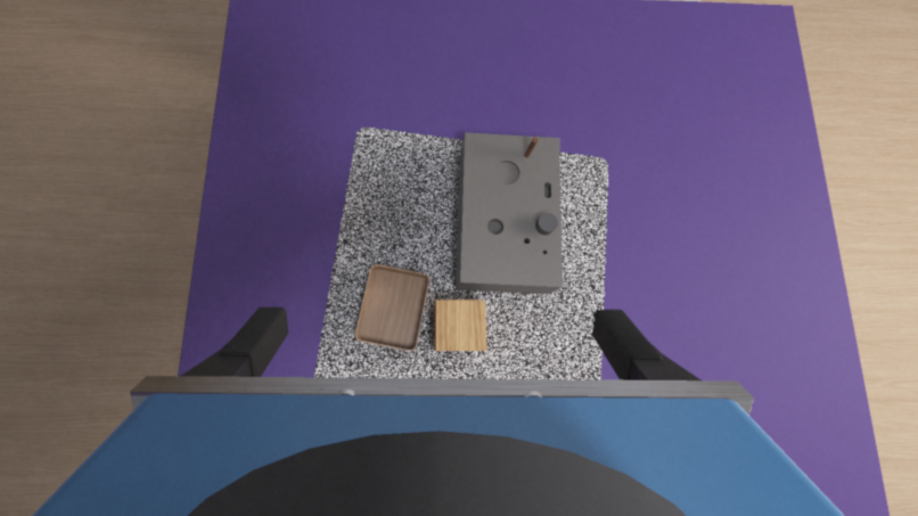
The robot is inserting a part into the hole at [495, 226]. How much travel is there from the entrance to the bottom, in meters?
0.011

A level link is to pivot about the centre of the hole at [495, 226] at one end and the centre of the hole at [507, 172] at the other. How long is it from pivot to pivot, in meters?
0.064

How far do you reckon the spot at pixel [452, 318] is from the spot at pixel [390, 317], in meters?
0.085

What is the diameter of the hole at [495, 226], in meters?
0.018

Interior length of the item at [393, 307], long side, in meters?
0.083

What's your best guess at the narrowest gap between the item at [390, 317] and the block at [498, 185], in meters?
0.031

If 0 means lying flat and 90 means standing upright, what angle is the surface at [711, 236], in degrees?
0

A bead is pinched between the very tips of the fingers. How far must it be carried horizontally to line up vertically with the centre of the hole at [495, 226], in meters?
0.144

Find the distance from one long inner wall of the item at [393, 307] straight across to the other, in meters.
0.065

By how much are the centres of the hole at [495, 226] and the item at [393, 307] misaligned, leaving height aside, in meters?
0.137

